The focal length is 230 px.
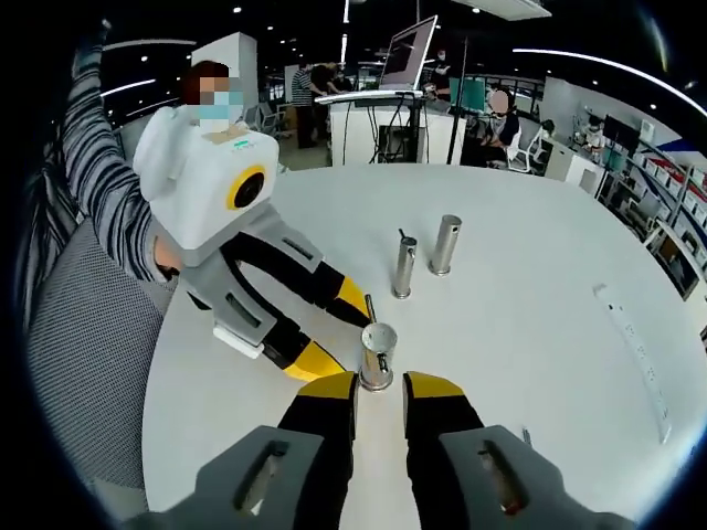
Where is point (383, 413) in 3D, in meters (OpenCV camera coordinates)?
(0.012, 0.104, 0.146)

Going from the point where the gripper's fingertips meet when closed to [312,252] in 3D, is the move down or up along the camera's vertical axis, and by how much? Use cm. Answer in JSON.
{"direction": "up", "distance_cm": 7.5}

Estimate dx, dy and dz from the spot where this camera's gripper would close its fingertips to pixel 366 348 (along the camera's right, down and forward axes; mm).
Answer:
(-5, -20, -5)

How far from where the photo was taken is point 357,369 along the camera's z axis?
172mm

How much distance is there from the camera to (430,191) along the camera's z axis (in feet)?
1.31

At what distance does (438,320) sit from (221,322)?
175 millimetres

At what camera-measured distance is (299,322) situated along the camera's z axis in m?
0.20

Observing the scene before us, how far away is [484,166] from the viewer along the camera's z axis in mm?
1948

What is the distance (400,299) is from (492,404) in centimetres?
13.0

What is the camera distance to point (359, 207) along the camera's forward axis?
35.3cm

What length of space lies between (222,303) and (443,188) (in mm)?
418

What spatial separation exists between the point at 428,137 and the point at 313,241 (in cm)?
180.4

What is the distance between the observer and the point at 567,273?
0.820 ft

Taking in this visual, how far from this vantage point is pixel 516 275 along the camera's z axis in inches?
9.72

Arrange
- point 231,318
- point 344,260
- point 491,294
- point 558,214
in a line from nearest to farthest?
point 231,318, point 491,294, point 344,260, point 558,214

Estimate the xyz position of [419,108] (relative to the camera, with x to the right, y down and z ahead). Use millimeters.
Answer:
(168, -527, 618)

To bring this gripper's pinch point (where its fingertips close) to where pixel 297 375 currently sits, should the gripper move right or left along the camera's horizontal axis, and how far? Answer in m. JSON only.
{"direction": "left", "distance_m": 0.047}

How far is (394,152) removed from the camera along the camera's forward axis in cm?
230.6

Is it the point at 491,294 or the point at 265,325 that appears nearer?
the point at 265,325

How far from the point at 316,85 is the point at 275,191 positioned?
347.5 cm

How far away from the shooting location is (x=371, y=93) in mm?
426

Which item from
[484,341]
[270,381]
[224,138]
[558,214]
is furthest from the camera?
[558,214]

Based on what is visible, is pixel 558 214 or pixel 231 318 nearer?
pixel 231 318

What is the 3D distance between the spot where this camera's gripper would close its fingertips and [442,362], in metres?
0.08

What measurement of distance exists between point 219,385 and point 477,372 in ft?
0.71

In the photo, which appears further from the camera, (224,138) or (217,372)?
(217,372)

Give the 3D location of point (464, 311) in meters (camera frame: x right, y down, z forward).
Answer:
(0.094, 0.041, 0.211)
